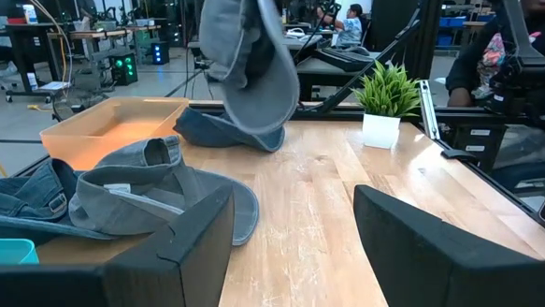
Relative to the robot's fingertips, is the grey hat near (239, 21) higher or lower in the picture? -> In the picture, the grey hat near (239, 21) appears higher than the robot's fingertips.
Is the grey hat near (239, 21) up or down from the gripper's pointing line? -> To aim directly at the grey hat near (239, 21), the end effector must shift, in its own frame, up.
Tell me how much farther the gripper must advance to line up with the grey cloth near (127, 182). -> About 231mm, forward only.
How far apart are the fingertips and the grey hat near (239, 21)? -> It's 280mm.
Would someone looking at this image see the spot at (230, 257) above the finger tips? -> No.
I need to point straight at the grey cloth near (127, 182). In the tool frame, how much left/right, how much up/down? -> It's 175mm left and 116mm down in the gripper's frame.
